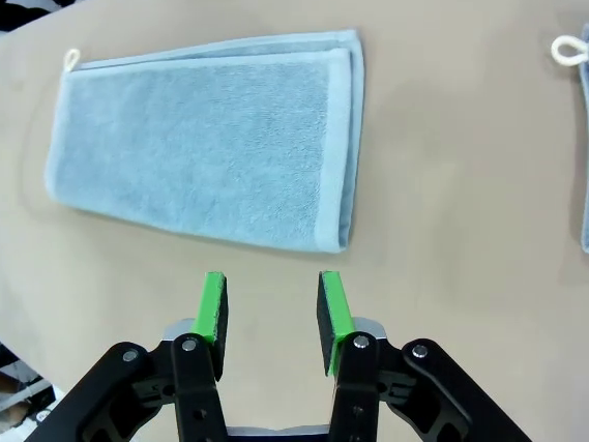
**Give the depth of the long towel relative to the camera.**
around 334 millimeters

**How wide must the gripper open to fit around the long towel?**
around 179 millimeters

